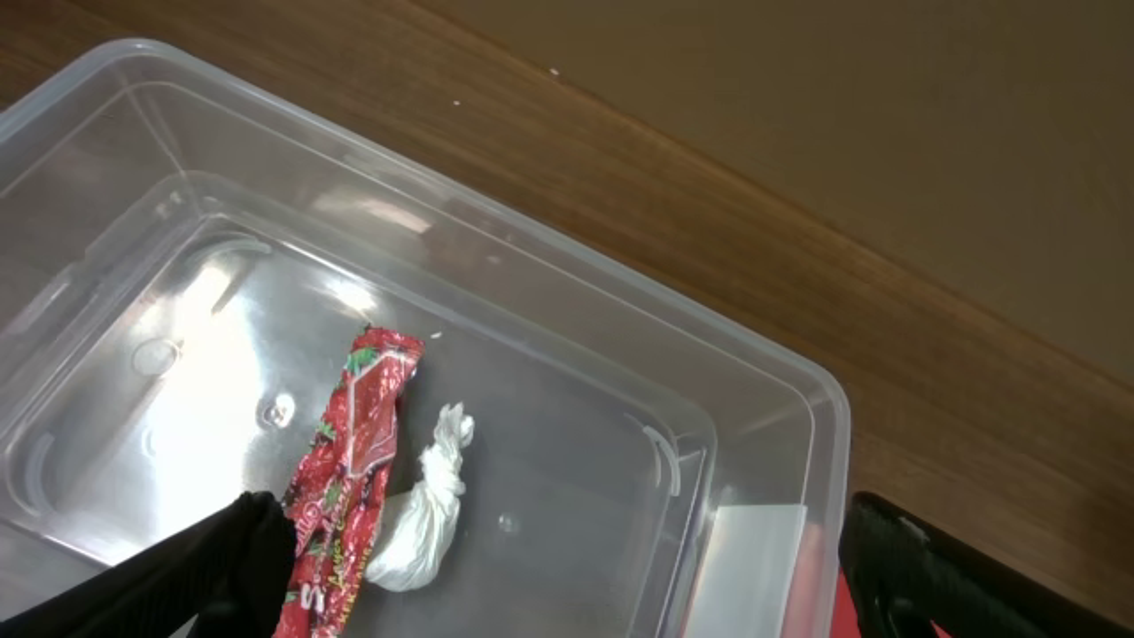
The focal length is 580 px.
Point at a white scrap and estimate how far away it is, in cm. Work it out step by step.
Pixel: (422, 521)
Opposite edges: (398, 591), (456, 405)
Size in pixels = sqrt((456 - 398)**2 + (591 - 405)**2) = 195 px
Real size ~ 8.0 cm
Distance from the camera = focal length * real size / size in pixels = 580 * 8.0 / 195 = 23.8 cm
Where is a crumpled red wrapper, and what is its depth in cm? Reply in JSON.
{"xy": [355, 451], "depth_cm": 24.8}
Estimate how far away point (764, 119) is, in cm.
36.2
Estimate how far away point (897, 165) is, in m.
0.352
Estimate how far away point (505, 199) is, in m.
0.351
